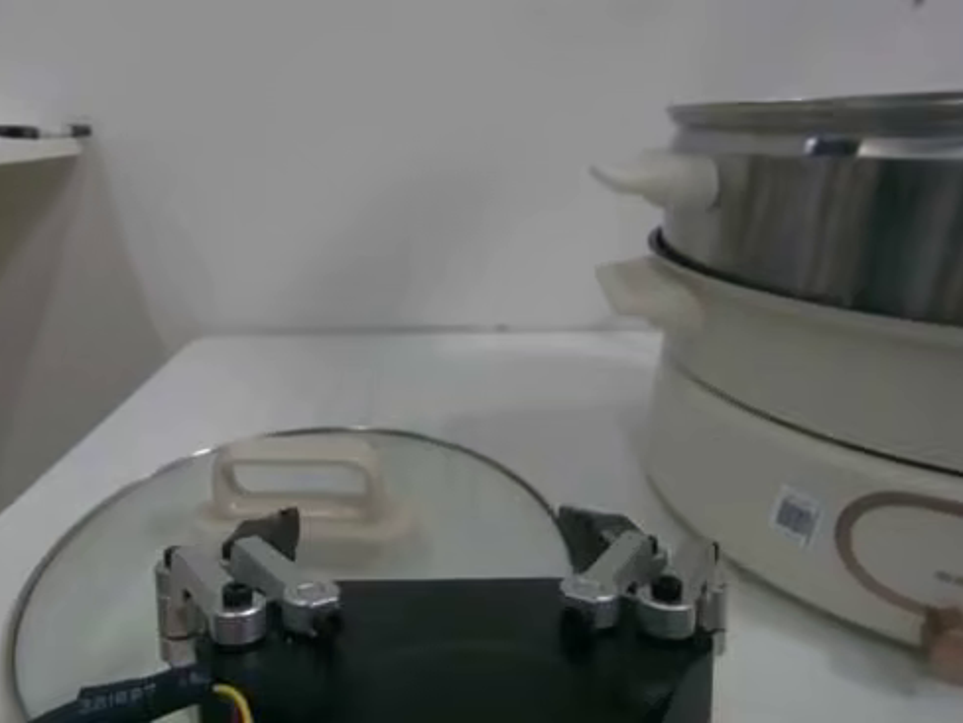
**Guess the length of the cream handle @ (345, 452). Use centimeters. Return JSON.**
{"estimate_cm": 9.0}

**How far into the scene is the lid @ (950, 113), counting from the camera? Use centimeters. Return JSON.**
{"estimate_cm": 20.5}

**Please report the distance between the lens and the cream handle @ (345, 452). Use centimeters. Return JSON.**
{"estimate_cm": 31.8}

